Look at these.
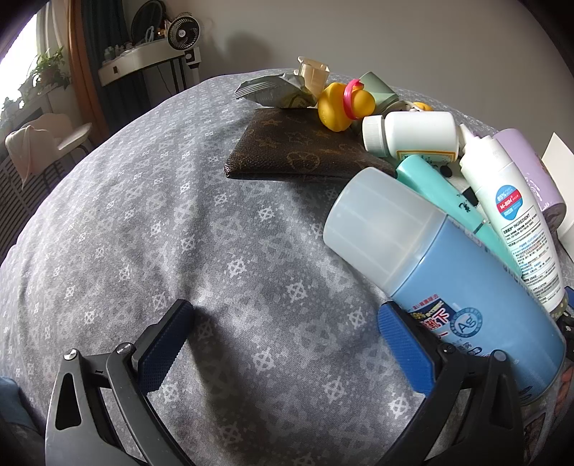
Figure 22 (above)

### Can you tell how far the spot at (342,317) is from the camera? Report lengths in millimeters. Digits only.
113

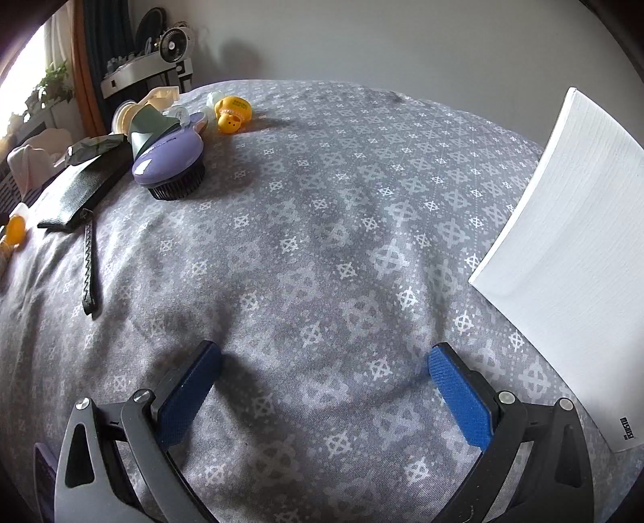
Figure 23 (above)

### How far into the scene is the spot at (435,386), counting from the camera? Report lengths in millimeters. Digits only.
88

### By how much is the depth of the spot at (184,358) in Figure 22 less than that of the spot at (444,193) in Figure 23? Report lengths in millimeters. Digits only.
57

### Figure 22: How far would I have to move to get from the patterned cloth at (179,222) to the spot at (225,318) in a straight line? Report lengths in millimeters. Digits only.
84

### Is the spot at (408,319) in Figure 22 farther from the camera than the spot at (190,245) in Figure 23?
No

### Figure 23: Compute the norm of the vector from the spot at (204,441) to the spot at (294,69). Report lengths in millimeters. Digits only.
1128

